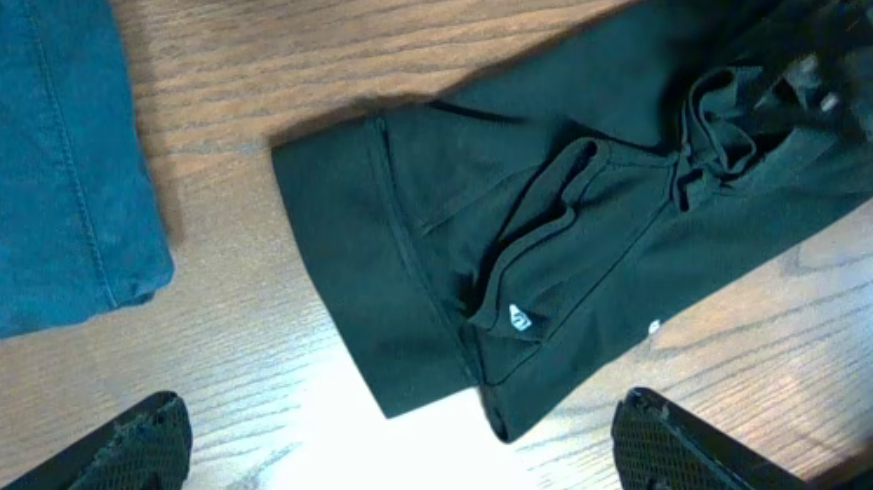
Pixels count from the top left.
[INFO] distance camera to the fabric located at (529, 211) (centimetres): 37
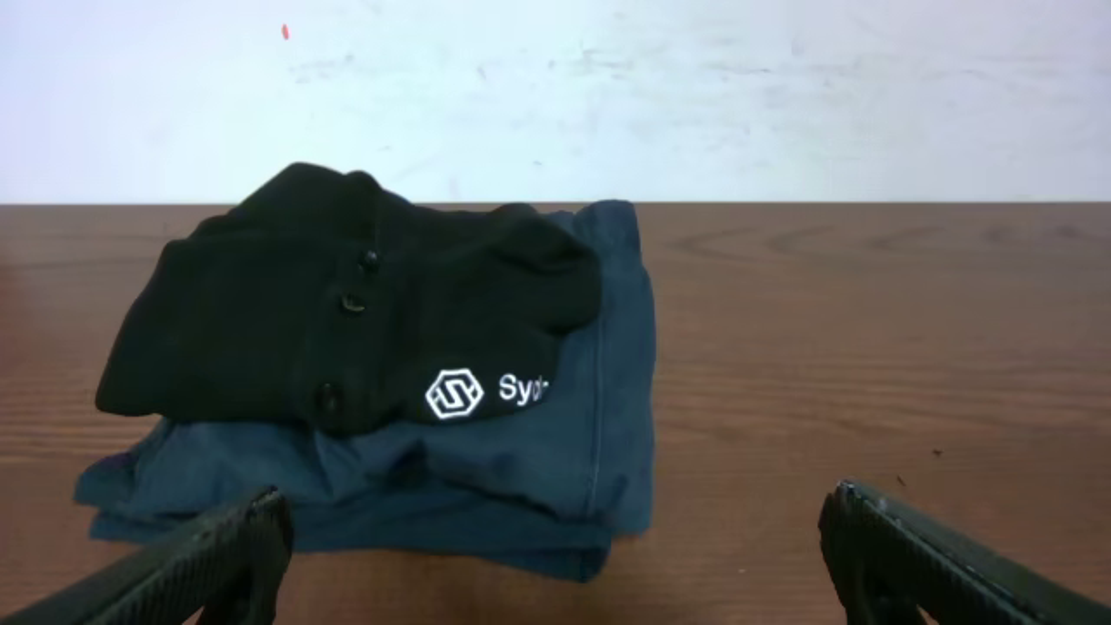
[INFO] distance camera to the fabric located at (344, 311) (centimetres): 25
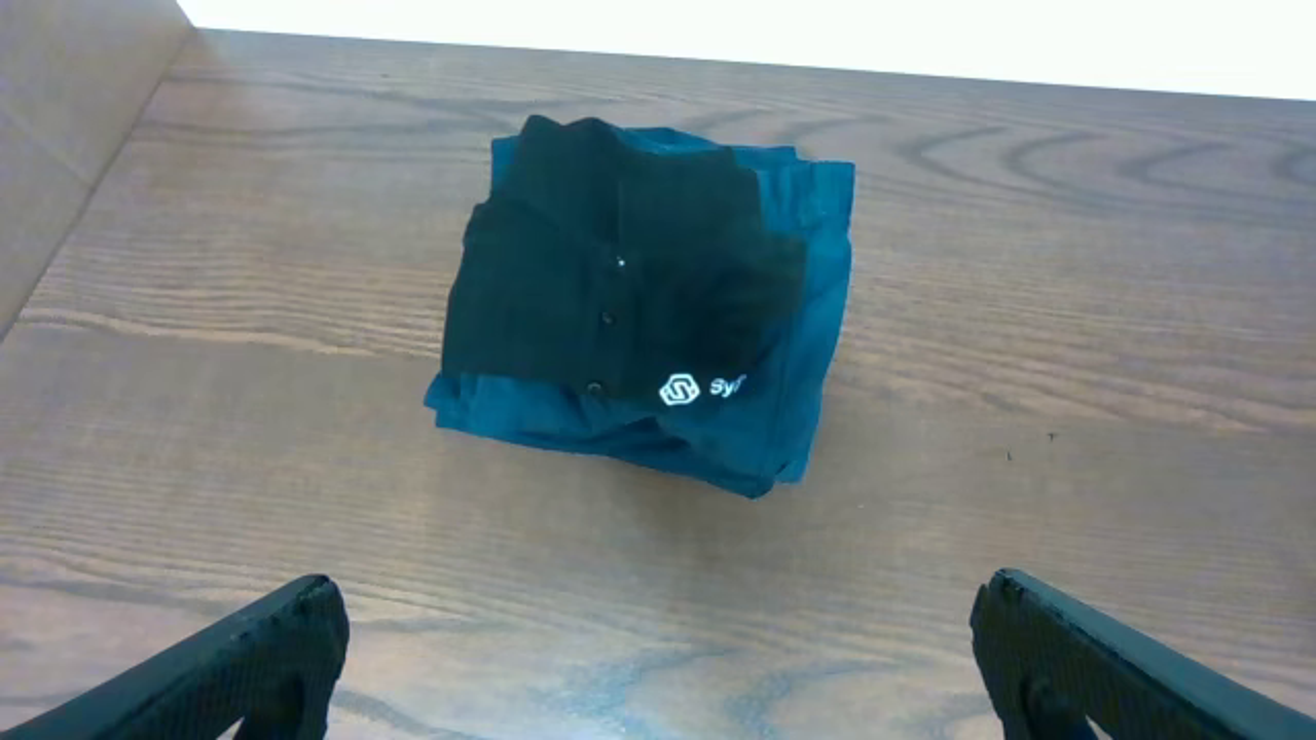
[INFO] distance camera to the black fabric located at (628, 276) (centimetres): 42
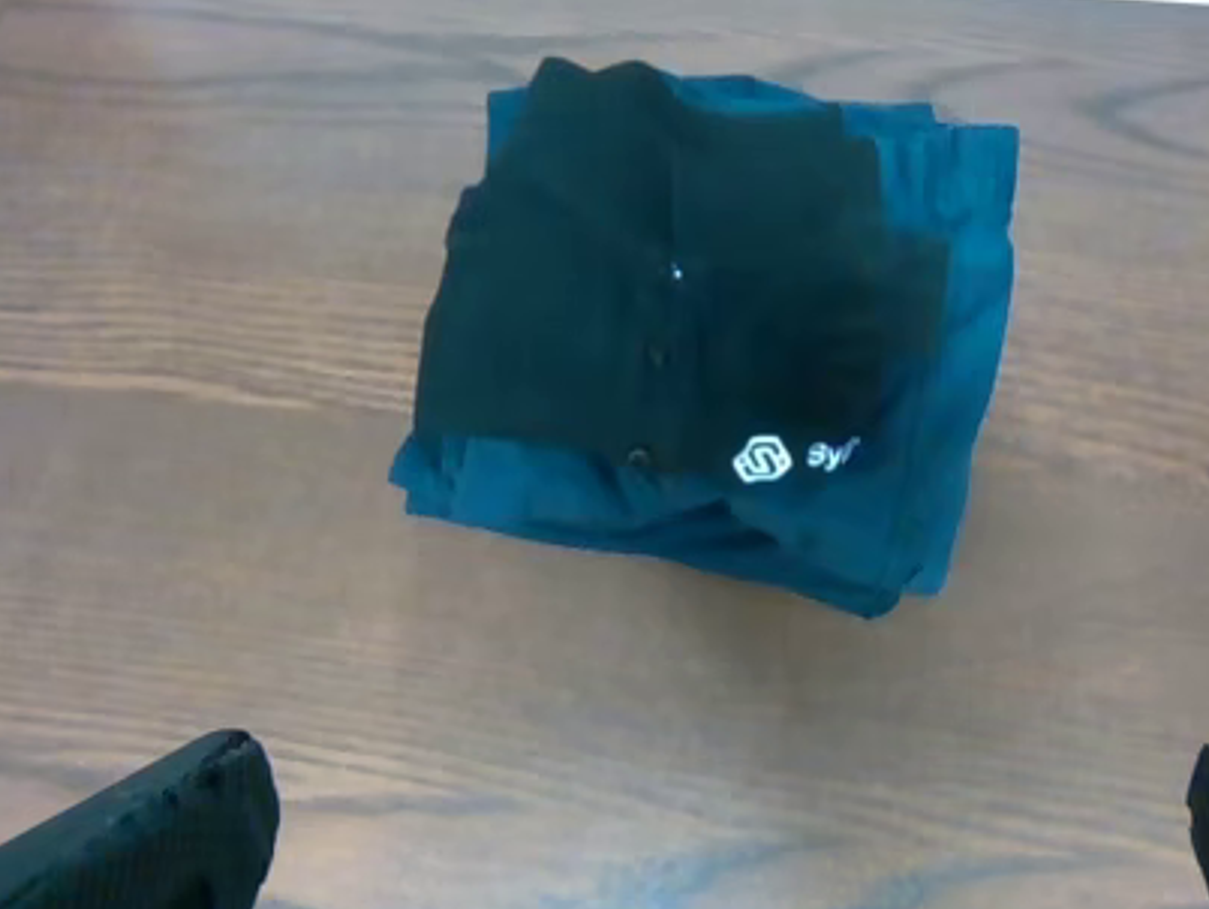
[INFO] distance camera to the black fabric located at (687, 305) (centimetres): 41
